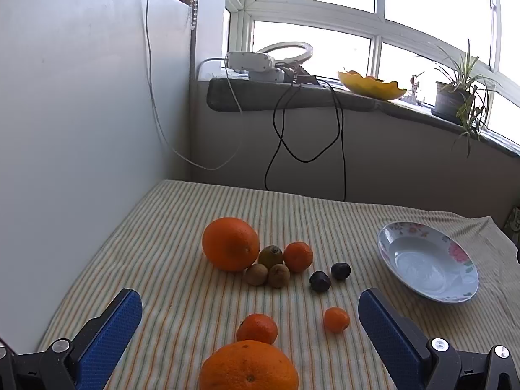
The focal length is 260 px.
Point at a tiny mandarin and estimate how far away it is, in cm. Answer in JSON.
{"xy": [336, 319], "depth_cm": 23.0}
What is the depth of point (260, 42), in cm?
112.7
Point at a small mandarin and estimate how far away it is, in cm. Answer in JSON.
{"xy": [257, 328], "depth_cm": 20.6}
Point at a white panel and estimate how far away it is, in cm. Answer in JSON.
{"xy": [46, 125], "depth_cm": 18.7}
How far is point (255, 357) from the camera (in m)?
0.160
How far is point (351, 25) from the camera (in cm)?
97.0
